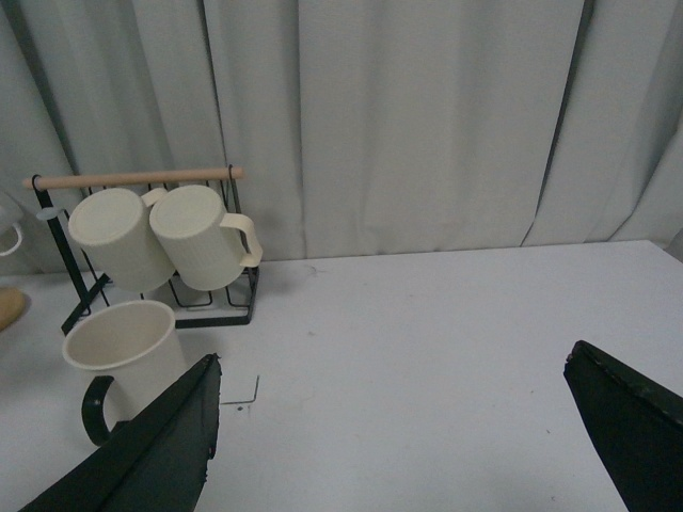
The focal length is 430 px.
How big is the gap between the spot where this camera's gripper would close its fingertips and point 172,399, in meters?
0.045

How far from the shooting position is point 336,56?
0.465m

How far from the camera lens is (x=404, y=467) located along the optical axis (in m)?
0.355

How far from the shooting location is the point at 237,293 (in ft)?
1.855

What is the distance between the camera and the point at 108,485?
62 millimetres

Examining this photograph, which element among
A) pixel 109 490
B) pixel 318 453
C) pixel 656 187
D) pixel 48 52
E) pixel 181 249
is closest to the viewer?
pixel 109 490

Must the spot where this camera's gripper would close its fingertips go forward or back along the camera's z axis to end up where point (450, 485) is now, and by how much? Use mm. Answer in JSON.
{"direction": "forward", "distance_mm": 240}

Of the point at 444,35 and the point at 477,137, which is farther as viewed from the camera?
the point at 477,137

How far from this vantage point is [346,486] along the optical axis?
0.342 meters

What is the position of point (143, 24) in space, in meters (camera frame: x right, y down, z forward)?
(-0.204, -0.243, 0.431)

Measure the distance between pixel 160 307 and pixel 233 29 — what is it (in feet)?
0.970

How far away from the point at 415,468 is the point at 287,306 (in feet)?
0.875

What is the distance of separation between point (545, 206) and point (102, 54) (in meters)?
0.593

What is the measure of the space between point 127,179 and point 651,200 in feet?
2.343

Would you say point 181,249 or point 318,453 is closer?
point 318,453

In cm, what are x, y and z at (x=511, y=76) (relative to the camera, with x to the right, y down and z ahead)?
(19.8, -21.7, 49.4)

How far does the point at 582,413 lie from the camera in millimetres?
95

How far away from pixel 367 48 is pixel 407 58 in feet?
0.155

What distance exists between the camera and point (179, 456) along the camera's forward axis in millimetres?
79

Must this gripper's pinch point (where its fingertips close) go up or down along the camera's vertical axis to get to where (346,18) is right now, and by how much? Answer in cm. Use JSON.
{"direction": "up", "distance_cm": 27.8}

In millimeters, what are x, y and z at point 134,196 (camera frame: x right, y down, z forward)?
(-214, -66, 436)

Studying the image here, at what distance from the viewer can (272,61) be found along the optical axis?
468mm

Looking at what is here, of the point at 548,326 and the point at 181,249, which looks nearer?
the point at 181,249

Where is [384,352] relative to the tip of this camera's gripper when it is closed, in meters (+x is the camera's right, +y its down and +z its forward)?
(0.039, 0.080, 0.375)

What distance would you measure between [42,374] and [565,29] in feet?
2.256

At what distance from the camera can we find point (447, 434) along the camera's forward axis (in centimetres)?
38.2

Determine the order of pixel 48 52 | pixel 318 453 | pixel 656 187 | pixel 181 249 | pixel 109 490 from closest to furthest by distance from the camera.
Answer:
pixel 109 490, pixel 318 453, pixel 181 249, pixel 48 52, pixel 656 187
